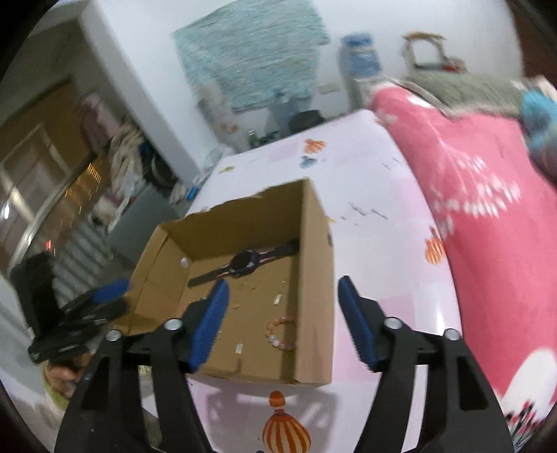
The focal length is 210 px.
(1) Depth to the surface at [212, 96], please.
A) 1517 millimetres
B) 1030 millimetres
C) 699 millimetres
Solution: A) 1517 millimetres
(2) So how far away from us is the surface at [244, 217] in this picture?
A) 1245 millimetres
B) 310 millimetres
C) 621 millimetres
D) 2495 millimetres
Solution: B) 310 millimetres
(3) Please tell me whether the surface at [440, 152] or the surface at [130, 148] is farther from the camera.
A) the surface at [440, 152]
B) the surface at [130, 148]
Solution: B) the surface at [130, 148]
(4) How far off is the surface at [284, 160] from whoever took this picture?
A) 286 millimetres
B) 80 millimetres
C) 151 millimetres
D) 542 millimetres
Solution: D) 542 millimetres
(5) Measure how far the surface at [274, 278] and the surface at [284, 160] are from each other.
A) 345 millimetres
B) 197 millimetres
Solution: A) 345 millimetres
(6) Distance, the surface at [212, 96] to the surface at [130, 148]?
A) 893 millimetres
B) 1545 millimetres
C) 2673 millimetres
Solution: A) 893 millimetres
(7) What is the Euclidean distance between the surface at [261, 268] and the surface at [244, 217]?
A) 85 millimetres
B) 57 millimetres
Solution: A) 85 millimetres
